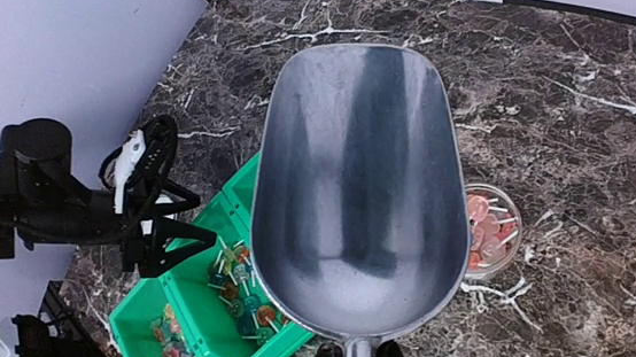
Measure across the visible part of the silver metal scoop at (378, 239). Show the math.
Physical size ≈ 5.9 cm
Opposite edges: (253, 239), (468, 239)
Size in pixels = 468 − 253 = 215 px
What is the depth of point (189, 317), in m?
0.37
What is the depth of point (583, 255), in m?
0.33
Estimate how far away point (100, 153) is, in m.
0.68
